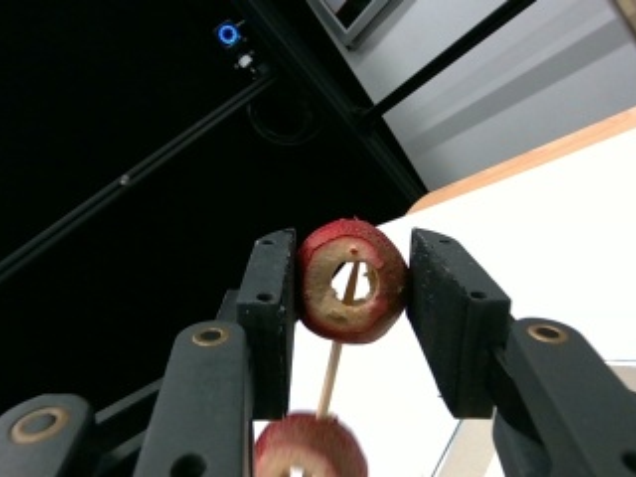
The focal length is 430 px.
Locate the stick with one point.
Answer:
(334, 370)

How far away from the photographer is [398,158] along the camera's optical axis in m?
1.637

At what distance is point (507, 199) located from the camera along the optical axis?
391mm

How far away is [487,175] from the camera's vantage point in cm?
51.6

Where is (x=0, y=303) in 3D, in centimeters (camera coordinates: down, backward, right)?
(15.2, -100.3, -74.5)

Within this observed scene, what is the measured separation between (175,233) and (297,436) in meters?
1.225

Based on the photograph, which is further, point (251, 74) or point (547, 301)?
point (251, 74)

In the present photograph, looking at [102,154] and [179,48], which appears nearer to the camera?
[102,154]

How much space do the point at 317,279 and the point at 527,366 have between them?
4.7 cm

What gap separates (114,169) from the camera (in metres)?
1.197

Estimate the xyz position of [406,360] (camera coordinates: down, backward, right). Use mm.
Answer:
(85, -299, 61)

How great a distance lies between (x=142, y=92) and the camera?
1.287m

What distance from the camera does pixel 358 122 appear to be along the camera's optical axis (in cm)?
150.3

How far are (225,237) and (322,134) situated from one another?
53.0 centimetres

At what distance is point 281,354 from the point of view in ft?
0.247

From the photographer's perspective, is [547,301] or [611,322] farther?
[547,301]

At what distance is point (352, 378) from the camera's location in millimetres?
329

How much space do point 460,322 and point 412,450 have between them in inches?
7.13
